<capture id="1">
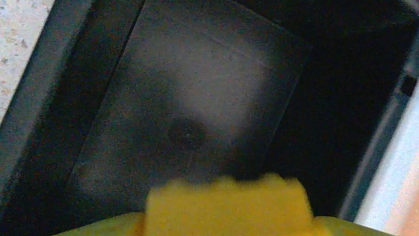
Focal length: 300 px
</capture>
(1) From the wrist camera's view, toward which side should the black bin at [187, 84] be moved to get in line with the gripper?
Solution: right
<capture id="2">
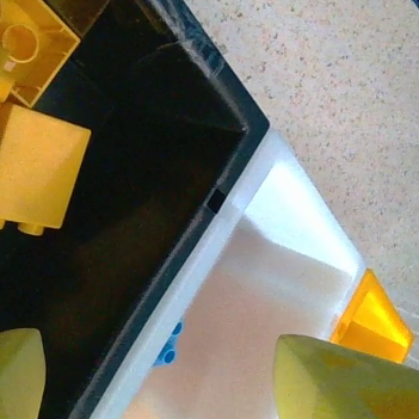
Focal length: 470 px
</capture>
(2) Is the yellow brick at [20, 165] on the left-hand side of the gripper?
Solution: yes
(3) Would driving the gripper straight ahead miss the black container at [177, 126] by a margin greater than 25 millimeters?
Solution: no
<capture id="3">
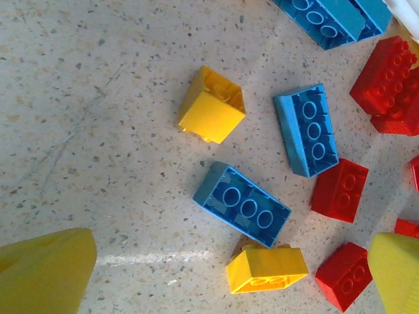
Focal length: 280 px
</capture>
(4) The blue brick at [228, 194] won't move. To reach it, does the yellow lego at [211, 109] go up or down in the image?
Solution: down
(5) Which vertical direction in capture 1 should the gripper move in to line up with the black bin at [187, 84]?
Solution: up
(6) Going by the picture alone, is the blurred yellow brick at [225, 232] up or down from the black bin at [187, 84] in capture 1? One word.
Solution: down
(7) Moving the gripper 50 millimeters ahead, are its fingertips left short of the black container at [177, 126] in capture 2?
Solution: yes
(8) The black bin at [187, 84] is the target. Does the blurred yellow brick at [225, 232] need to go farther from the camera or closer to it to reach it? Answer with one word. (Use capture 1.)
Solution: farther
